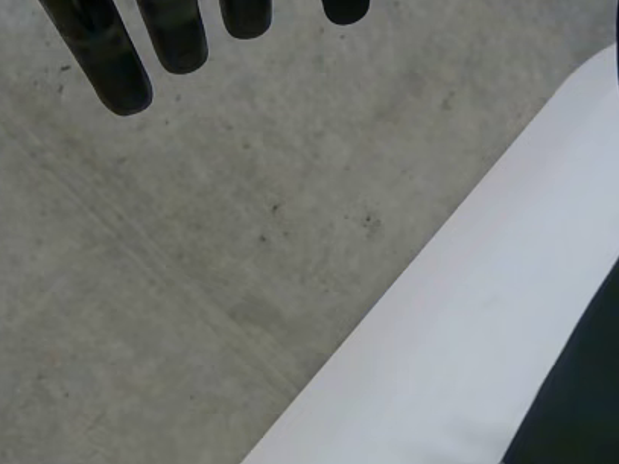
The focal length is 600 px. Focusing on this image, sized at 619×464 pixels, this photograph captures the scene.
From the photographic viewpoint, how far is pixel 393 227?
0.747m

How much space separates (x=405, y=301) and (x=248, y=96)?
0.301 m

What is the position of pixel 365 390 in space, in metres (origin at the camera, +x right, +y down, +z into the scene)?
(0.051, 0.142, 0.529)

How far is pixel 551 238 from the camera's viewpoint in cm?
47.5

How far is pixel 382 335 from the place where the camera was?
0.610 m

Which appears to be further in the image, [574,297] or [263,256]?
[263,256]

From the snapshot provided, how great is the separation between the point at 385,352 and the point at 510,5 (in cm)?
57.9

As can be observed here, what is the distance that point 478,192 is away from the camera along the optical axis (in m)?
0.752

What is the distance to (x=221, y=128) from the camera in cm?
69.6

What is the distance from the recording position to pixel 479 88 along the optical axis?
0.821 meters

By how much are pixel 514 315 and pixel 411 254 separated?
330mm

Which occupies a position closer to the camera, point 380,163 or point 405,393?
point 405,393

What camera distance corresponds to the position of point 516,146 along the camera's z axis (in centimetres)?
78.9

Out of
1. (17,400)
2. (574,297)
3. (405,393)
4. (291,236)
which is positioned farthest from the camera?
(291,236)

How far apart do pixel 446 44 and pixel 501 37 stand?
0.316 ft

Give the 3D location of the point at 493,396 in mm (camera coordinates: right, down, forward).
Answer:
(115, 103, 363)

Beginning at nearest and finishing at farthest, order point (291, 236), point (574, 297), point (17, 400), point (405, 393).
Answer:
point (574, 297) < point (405, 393) < point (17, 400) < point (291, 236)

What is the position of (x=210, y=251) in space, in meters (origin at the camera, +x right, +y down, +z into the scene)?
(-0.108, 0.022, 0.672)

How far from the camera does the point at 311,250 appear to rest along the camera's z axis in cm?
70.9

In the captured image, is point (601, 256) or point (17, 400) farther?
point (17, 400)

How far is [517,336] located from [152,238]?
408 mm

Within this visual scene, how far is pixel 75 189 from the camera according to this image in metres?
0.638

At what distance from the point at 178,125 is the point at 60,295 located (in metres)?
0.220
